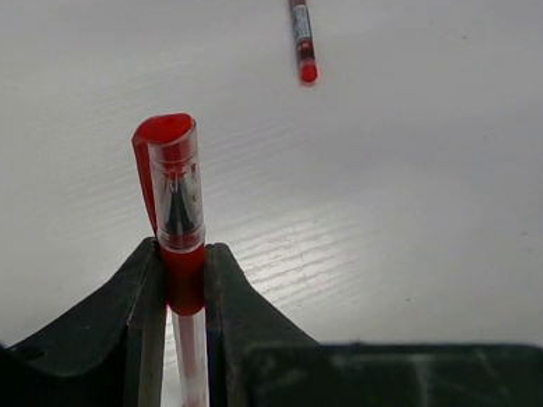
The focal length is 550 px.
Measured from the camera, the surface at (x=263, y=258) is 9.9 in away.
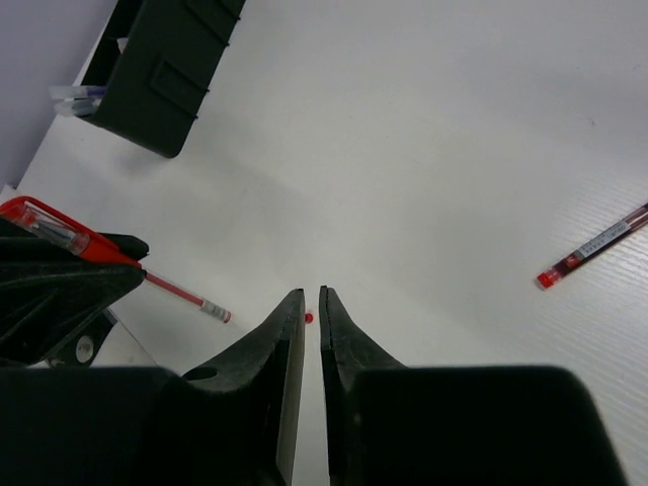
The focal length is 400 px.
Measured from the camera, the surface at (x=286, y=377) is 3.8 in away.
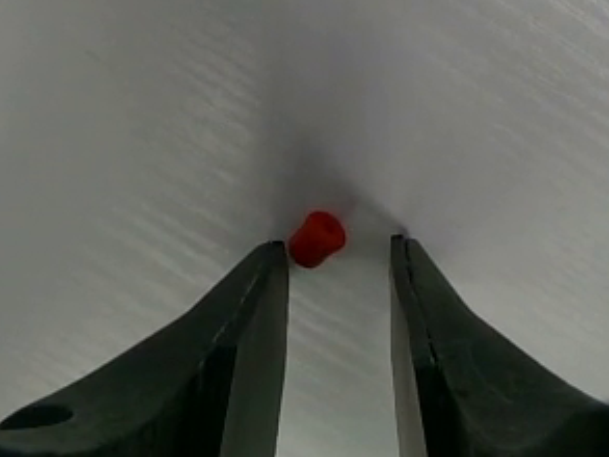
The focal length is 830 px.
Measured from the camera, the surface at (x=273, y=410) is 5.3 in away.
